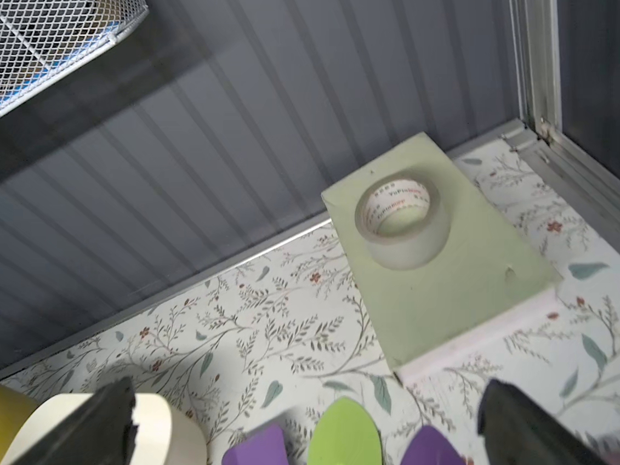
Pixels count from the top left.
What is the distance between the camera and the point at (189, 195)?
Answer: approximately 568 millimetres
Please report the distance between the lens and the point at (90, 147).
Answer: approximately 493 millimetres
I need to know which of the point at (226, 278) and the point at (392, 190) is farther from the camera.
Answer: the point at (226, 278)
